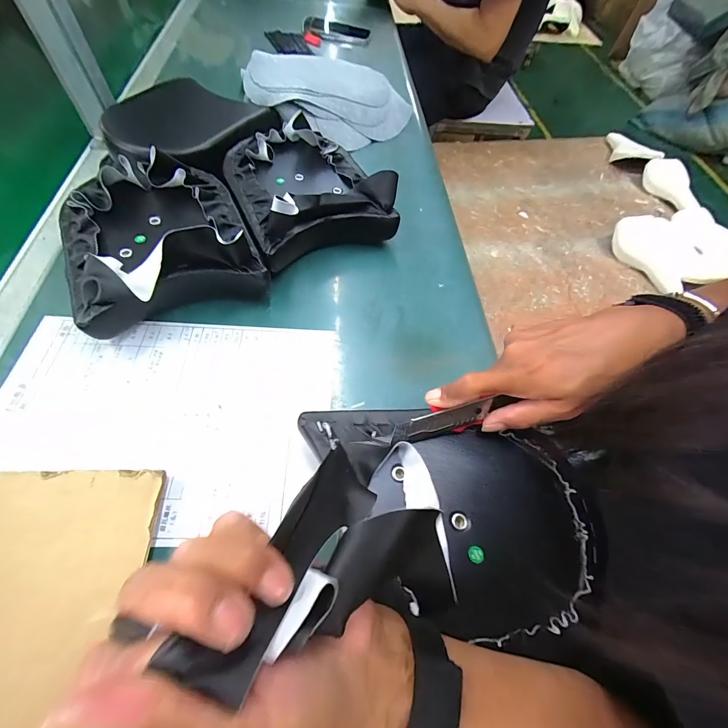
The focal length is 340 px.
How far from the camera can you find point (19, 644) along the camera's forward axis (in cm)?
21.1

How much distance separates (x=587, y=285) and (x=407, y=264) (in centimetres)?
55.2

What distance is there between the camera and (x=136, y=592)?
116 millimetres

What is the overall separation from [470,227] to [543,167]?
0.420m

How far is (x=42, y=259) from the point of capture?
1.248 ft

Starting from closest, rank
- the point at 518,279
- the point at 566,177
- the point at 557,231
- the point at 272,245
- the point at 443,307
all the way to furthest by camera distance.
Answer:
the point at 272,245 < the point at 443,307 < the point at 518,279 < the point at 557,231 < the point at 566,177

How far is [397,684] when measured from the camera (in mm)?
149

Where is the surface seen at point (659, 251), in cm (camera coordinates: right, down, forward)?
(71.3, -27.2, 81.8)

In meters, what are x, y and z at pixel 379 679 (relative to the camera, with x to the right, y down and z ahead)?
(0.007, 0.136, 0.146)

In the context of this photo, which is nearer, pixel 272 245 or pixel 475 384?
pixel 475 384

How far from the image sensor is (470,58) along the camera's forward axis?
36.56 inches

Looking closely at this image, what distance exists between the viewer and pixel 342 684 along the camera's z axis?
0.132 m

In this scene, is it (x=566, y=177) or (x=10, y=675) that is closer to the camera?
(x=10, y=675)

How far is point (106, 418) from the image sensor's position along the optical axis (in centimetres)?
30.4

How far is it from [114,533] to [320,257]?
1.117ft

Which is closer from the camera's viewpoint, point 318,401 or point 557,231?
point 318,401

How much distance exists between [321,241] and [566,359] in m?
0.318

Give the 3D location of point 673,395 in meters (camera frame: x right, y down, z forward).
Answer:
(0.151, 0.015, 0.165)

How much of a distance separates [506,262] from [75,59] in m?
0.801

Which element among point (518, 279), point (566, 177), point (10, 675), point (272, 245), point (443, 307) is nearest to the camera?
point (10, 675)

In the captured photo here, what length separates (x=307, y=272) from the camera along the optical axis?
1.358 ft

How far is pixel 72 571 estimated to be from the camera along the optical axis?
0.761 feet

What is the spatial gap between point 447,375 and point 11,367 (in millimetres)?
424
